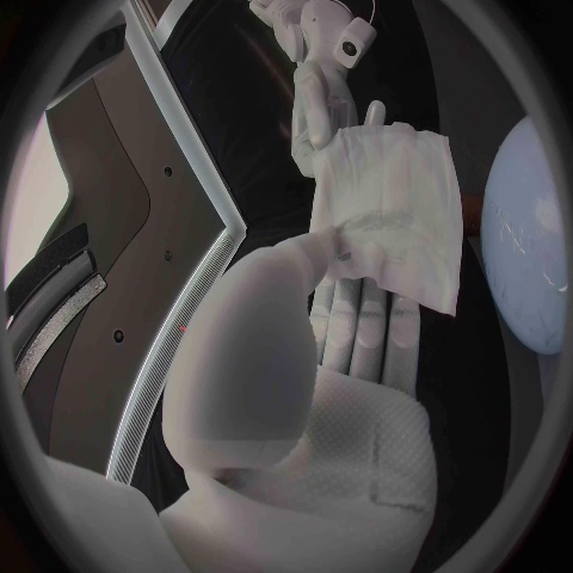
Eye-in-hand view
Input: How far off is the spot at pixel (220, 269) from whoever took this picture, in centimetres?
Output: 133.0
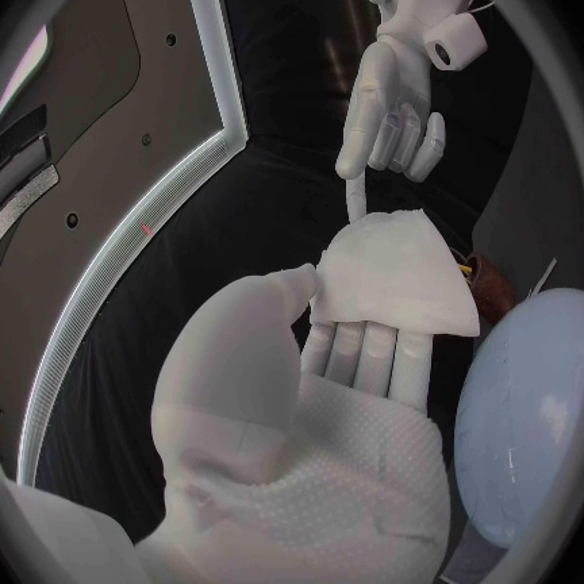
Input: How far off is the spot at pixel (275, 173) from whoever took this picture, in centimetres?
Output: 108.4
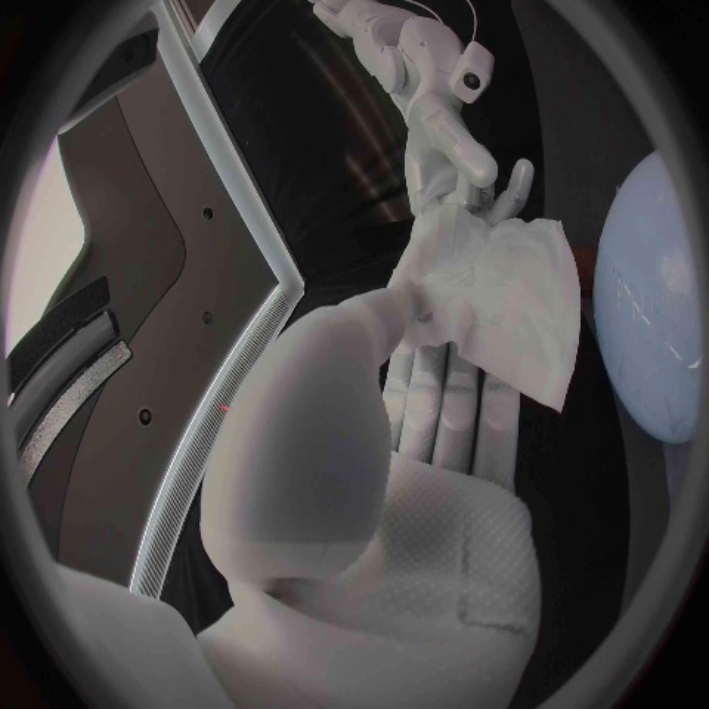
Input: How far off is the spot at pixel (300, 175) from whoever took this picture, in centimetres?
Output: 99.4
